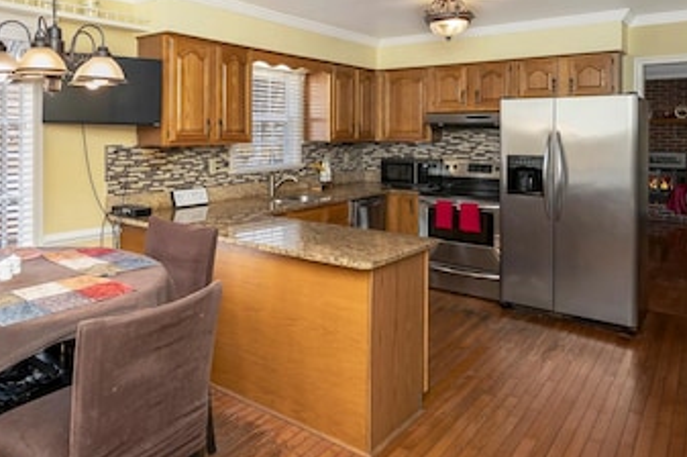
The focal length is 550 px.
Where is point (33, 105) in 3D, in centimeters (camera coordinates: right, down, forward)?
(-187, -74, 296)

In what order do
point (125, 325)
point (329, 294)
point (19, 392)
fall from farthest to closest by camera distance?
point (329, 294) → point (19, 392) → point (125, 325)

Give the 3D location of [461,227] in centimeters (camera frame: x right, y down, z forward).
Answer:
(95, -4, 512)

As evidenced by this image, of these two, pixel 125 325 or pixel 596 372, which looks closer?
pixel 125 325

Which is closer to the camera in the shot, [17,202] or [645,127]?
[17,202]

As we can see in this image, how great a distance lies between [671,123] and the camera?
1027 centimetres

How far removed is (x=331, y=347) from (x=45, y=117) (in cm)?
207

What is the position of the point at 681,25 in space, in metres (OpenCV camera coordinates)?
(2.56, -1.63, 4.82)

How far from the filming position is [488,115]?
5.34 m

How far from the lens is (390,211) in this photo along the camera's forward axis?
5759 millimetres

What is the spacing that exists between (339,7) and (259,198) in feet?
5.66

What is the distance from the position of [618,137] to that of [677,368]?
5.09 feet

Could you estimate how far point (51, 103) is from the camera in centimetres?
293

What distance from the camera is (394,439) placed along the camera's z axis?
288 cm

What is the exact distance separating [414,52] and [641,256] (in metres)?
2.59

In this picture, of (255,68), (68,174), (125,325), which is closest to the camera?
(125,325)

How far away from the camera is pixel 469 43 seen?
210 inches

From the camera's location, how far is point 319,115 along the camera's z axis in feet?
17.2

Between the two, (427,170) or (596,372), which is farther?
(427,170)

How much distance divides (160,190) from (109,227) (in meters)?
0.51

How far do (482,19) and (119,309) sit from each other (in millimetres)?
4093

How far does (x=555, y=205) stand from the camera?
15.4ft

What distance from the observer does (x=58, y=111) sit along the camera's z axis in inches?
116
